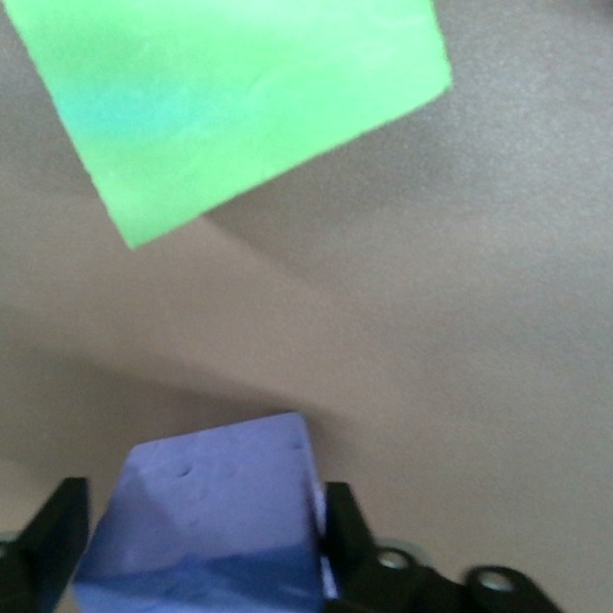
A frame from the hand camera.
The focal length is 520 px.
The arm's lateral step to align the jaws with the purple block at pixel (x=208, y=531) is 0.3 centimetres to the right.
